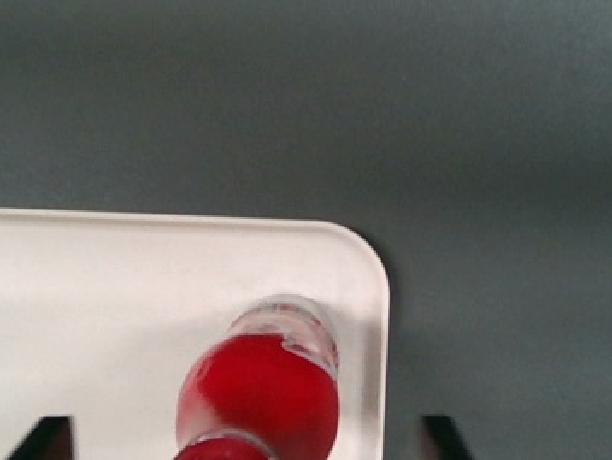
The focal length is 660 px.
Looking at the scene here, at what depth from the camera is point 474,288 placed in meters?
0.32

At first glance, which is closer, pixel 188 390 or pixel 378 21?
pixel 188 390

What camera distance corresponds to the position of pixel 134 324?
323 millimetres

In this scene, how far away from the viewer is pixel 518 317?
0.32 m

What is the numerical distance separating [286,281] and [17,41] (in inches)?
7.16

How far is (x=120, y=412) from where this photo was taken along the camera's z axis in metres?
0.32

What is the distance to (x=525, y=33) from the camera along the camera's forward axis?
0.32 metres

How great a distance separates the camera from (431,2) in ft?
1.06

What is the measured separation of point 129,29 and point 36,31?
0.05 metres

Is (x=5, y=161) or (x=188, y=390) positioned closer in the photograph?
(x=188, y=390)

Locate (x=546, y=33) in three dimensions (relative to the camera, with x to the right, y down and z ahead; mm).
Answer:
(117, -96, 323)

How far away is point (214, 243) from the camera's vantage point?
32.2cm

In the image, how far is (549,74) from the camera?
323mm

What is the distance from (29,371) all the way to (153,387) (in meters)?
0.06

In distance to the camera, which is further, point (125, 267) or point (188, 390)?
point (125, 267)

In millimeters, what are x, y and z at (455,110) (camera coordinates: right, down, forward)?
(73, -59, 323)

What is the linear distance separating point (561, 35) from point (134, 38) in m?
0.21

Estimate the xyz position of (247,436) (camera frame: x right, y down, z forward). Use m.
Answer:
(-0.015, 0.052, 0.168)

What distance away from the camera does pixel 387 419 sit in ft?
1.06

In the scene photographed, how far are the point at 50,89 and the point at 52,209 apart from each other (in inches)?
2.38

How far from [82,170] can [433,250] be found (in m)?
0.18
